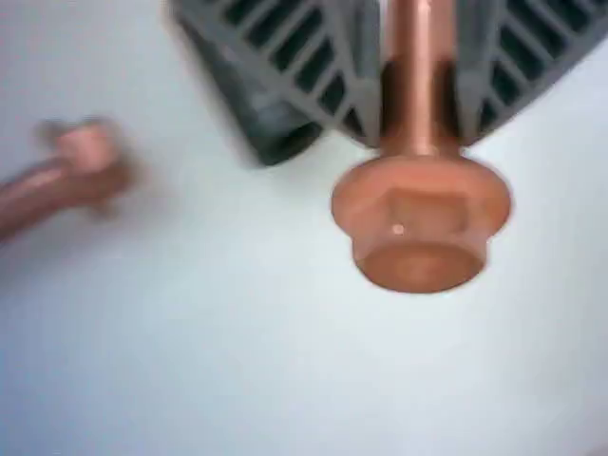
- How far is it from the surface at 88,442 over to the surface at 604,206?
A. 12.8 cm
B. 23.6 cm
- B
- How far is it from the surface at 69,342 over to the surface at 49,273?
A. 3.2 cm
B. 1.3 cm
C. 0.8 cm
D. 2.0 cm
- A
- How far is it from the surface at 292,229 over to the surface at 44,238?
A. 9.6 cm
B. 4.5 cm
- A
